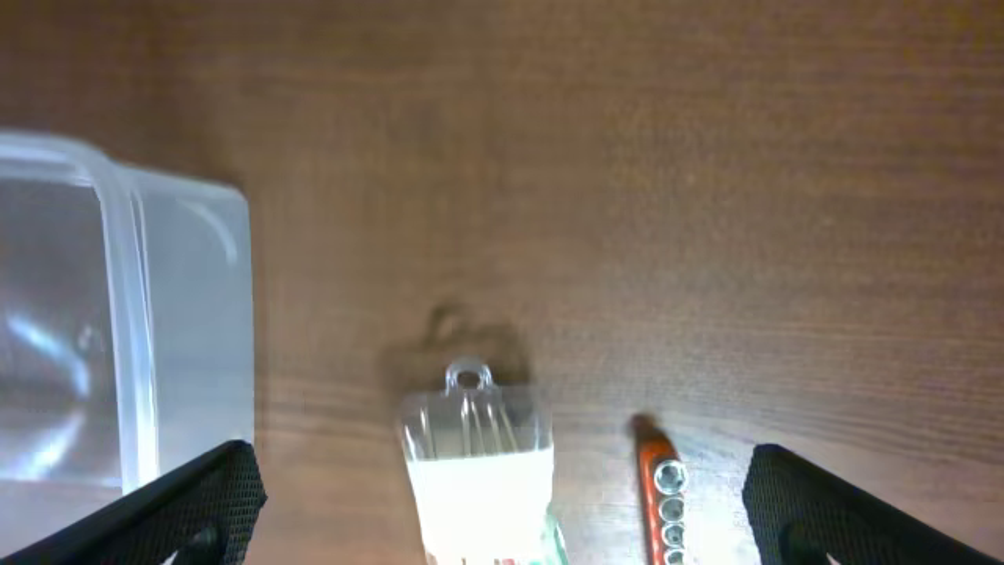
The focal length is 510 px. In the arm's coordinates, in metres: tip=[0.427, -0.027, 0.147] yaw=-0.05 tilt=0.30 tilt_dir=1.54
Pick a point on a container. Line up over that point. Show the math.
Container: at (127, 331)
Spot straight below the gripper: (500, 310)
Offset right in the image ~ -0.114 m
Offset up in the image ~ 0.009 m (measured parallel to the ground, though from here the point appears below the landing spot)
Image right, in the arm's axes = (cos(yaw), sin(yaw)) = (cos(-0.05), sin(-0.05)) = (0.999, -0.050)
Image up, in the arm's axes = (-sin(yaw), cos(yaw)) = (0.050, 0.999)
Move = offset right * image right + offset up * image up = -0.114 * (0.999, -0.050) + 0.009 * (0.050, 0.999) = (-0.113, 0.015) m
New position = tip + move = (0.427, -0.027) + (-0.113, 0.015) = (0.314, -0.012) m
Distance to move = sqrt((-0.113)**2 + 0.015**2) = 0.114 m
Lined up already (within 0.02 m)? 0.114 >= 0.02, so no
